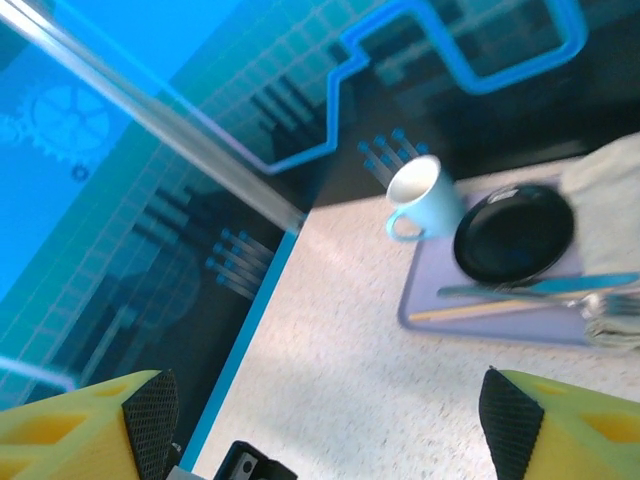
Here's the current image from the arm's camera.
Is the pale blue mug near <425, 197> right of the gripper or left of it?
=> right
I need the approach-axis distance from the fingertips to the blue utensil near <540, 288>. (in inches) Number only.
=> 11.7
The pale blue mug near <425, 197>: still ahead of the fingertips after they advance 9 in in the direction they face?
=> Yes
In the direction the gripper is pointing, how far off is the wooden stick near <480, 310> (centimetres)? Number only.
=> 32.0
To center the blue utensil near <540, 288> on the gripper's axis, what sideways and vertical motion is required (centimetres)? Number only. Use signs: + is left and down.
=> -24.0, 16.3
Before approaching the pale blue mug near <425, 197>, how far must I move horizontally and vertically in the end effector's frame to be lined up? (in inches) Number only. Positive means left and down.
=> -5.2, 3.9
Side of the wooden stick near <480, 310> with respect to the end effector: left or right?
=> right
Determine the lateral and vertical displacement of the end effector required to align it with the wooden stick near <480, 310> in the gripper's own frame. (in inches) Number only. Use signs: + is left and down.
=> -7.5, 8.2
